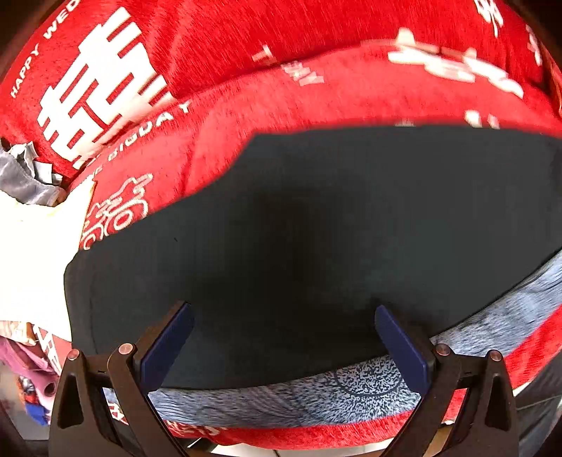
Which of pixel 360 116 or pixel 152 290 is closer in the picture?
pixel 152 290

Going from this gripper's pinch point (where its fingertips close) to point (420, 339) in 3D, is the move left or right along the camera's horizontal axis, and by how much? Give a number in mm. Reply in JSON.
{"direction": "right", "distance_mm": 59}

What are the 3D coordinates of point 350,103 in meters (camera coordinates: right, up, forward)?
(0.076, 0.153, 0.202)

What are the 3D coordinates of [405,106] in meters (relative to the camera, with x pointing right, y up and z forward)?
(0.140, 0.151, 0.182)

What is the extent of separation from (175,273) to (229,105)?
0.263m

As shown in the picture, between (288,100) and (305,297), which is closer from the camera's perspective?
(305,297)

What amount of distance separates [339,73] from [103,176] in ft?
1.445

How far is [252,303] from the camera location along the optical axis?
0.445 ft

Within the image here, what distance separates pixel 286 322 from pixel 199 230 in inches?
3.82

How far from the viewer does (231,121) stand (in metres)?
0.253

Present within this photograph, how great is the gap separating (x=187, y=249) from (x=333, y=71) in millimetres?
308

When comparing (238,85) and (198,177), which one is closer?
(198,177)

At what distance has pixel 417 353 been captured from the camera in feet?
0.210

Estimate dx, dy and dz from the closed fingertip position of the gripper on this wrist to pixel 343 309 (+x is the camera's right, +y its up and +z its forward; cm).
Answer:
(3.6, -0.7, -1.0)

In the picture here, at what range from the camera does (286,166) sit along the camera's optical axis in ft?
0.507

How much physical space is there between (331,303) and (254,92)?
0.305 m

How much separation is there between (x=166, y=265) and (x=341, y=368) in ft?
0.502

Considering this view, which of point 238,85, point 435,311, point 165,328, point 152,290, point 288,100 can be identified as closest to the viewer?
point 165,328

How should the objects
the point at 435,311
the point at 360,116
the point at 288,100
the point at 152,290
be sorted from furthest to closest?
1. the point at 288,100
2. the point at 360,116
3. the point at 152,290
4. the point at 435,311

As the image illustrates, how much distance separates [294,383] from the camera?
115 millimetres

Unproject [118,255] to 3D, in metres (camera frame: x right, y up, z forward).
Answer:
(-0.170, -0.017, 0.176)

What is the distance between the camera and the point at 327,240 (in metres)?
0.134

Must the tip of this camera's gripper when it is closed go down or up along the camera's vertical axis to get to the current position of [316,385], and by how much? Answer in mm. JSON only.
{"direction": "down", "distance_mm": 56}

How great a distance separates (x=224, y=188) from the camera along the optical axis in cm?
16.8

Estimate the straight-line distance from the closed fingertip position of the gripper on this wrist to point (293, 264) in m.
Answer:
0.021

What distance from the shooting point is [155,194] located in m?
0.250

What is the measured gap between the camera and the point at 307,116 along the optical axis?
208 millimetres
